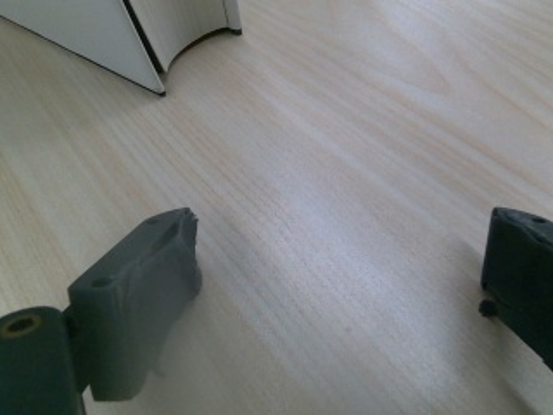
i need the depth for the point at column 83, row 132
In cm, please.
About 13.6cm.
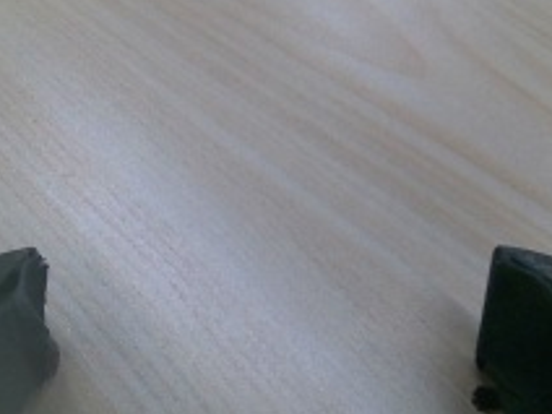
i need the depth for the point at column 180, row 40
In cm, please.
About 14.7cm.
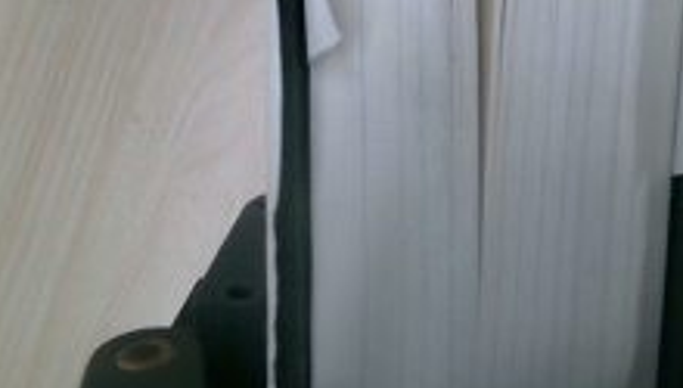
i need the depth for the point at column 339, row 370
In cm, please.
About 7.0cm.
